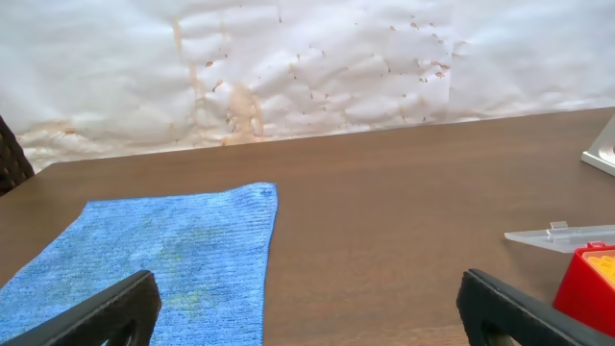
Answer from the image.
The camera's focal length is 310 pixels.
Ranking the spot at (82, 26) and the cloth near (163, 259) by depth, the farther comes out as the spot at (82, 26).
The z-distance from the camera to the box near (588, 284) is 21.6 cm.
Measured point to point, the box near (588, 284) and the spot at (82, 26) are 73.3 cm apart.
